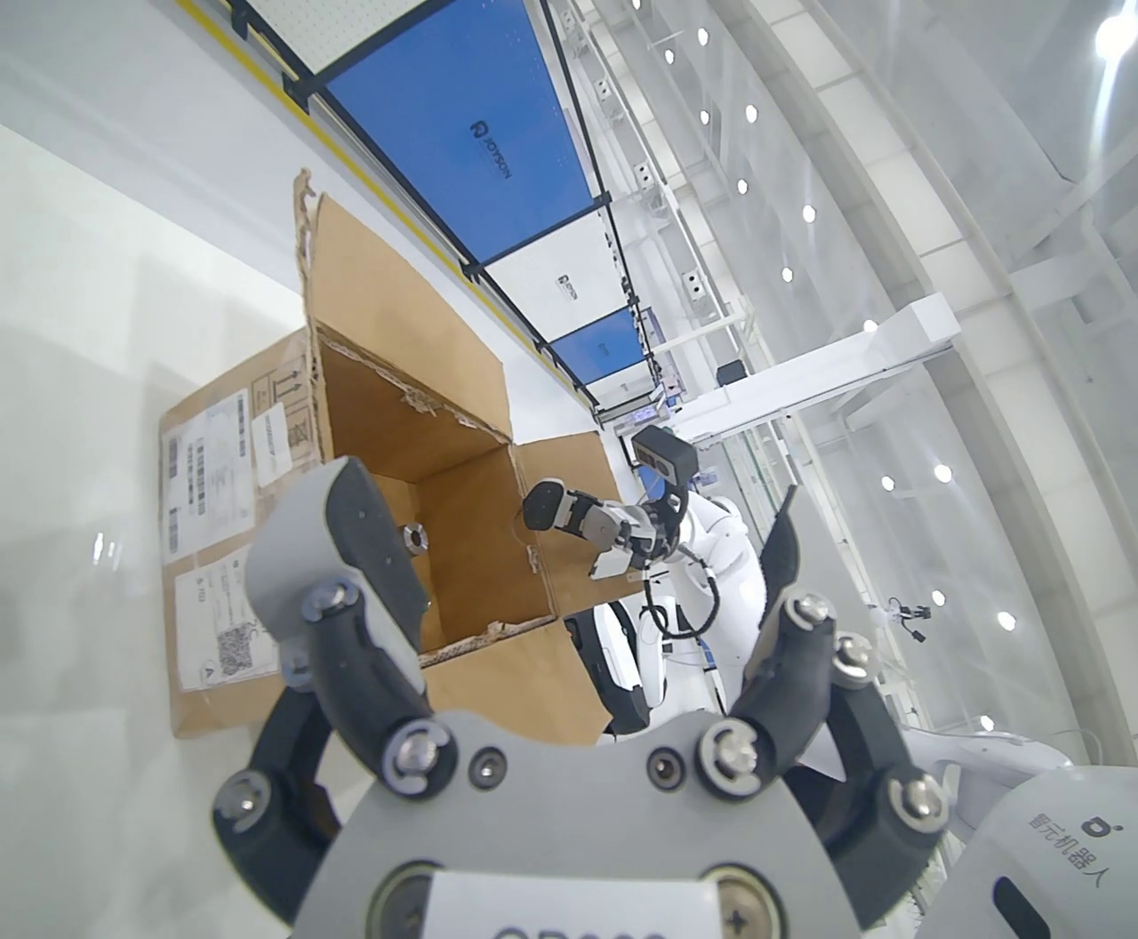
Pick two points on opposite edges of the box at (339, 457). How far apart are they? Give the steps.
Actual size ≈ 42.6 cm
Edges: (161, 454), (607, 462)
Apparent size = √((607 - 161)² + (462 - 454)²) = 446 px
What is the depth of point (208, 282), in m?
0.387
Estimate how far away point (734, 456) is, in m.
6.777
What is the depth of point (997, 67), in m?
2.877
